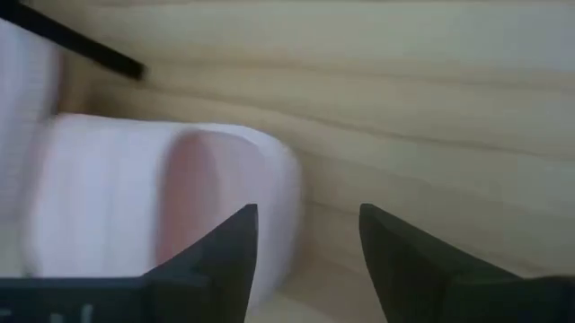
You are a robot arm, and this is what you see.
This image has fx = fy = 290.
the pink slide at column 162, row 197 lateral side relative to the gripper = left
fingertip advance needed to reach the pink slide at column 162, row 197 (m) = 0.020
